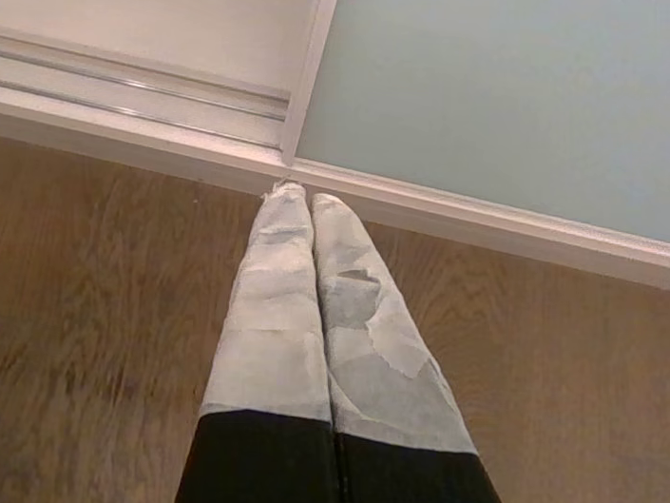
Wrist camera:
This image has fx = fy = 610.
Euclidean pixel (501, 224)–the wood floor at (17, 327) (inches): 23.7
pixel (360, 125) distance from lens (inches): 25.8
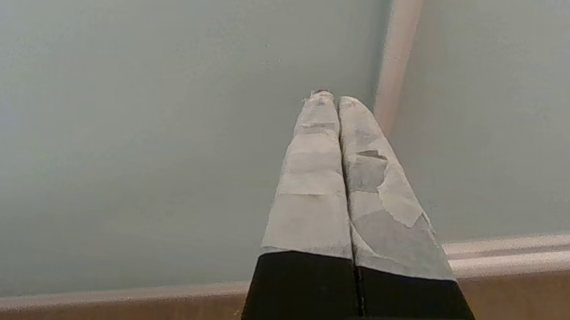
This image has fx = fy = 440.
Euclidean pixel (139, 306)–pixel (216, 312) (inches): 6.1
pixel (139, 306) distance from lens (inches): 34.8
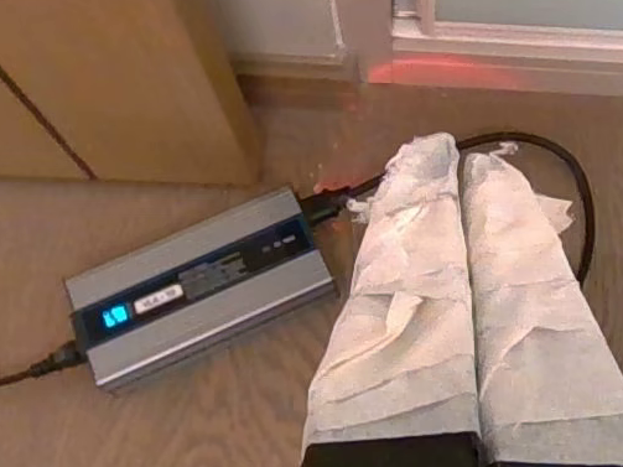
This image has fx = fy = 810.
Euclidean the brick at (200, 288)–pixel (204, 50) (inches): 9.1
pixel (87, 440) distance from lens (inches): 30.1
